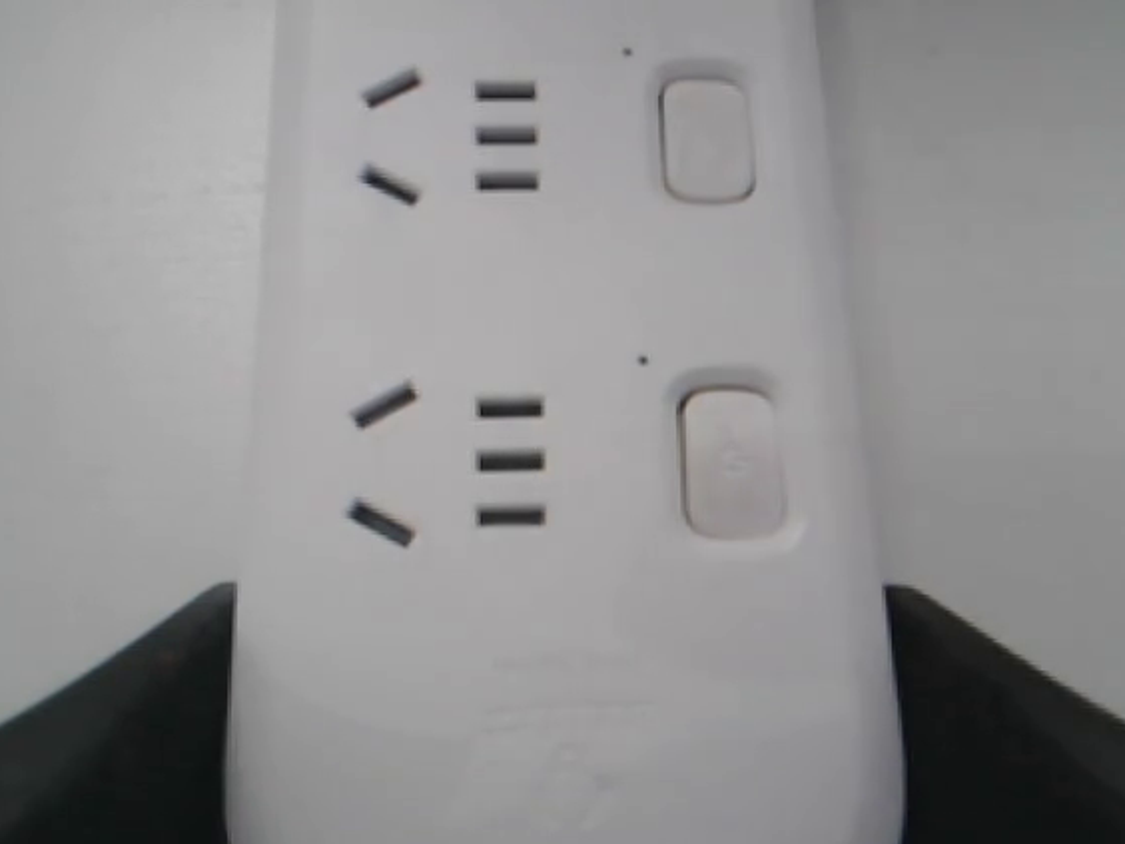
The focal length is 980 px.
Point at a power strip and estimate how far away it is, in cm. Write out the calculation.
Position in the image: (565, 697)
Edge pixels: (254, 478), (862, 478)
Span in the image = 862 − 254 = 608 px
Actual span ≈ 6.6 cm
Distance = focal length × actual span / span in the image = 980 × 6.6 / 608 = 10.6 cm
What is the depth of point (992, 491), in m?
0.14
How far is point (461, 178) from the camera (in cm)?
11.5
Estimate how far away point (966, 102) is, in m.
0.16
